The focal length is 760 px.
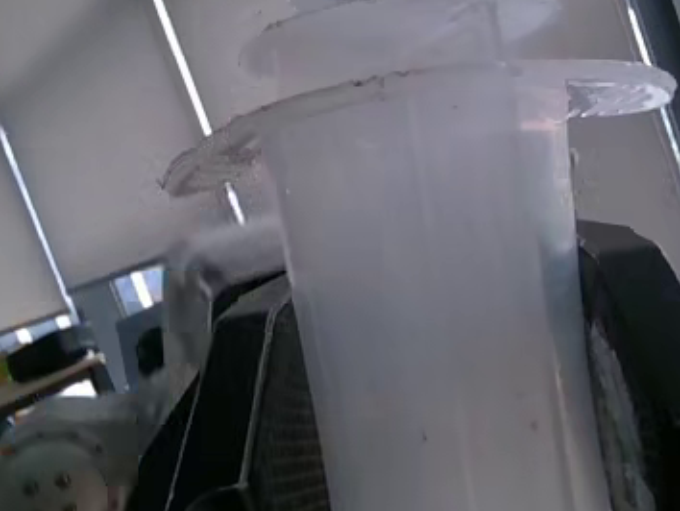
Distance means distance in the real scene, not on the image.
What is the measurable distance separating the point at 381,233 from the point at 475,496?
3.1cm

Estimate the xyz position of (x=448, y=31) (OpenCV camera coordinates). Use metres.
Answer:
(0.011, -0.022, 0.075)

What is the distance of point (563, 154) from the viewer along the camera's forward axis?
80 millimetres

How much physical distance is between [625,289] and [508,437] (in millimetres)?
20

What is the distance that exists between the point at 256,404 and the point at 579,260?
0.129 feet

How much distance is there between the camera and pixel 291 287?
8.7 cm

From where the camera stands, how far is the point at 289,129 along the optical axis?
0.079 m

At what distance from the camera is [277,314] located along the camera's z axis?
0.089 meters

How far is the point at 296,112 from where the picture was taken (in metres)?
0.077

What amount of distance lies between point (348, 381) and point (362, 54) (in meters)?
0.034

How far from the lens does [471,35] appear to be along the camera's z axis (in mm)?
76

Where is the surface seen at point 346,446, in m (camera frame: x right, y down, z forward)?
(0.001, 0.021, 0.085)

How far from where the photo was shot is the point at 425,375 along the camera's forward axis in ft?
0.259

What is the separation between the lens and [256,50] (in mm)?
84

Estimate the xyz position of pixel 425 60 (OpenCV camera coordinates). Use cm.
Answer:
(0.9, -2.0, 7.6)

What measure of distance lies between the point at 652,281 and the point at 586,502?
27mm

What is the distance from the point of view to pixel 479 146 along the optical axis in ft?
0.242

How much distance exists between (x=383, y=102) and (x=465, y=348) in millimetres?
26
